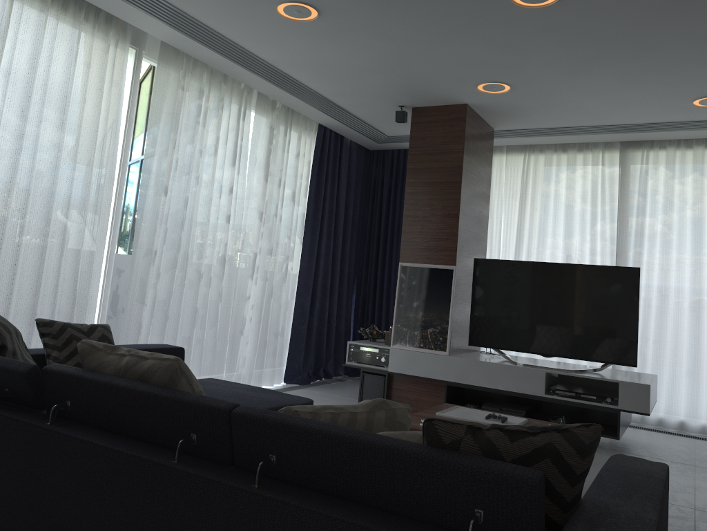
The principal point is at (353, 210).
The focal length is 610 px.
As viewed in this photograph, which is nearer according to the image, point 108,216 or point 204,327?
point 108,216

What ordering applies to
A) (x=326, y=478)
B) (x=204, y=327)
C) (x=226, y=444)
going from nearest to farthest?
(x=326, y=478), (x=226, y=444), (x=204, y=327)

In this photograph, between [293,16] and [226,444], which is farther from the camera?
[293,16]

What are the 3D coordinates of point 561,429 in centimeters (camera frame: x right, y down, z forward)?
(48, 50, 141)

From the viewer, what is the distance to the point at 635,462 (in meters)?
1.85

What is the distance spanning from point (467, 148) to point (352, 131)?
156cm

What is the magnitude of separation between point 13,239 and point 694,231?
531cm

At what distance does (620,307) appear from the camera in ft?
14.4

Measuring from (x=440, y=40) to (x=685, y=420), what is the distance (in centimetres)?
393

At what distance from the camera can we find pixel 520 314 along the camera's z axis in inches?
186

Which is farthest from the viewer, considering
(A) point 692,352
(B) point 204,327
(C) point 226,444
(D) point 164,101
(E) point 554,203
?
(E) point 554,203

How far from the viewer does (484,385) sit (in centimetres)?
457

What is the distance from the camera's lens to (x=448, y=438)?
54.8 inches

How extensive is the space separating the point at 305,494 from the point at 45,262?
284 cm

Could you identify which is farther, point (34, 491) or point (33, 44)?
point (33, 44)

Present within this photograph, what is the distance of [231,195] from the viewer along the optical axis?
497 cm

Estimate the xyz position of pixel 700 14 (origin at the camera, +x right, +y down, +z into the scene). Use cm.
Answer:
(184, -104, 323)

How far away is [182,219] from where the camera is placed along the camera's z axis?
4.52 meters

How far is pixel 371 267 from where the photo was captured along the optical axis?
269 inches

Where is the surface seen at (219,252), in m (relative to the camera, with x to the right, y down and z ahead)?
(-1.08, 0.33, 4.93)

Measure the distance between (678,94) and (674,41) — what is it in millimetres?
963

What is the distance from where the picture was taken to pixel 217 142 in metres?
4.82

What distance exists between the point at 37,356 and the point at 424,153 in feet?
10.8
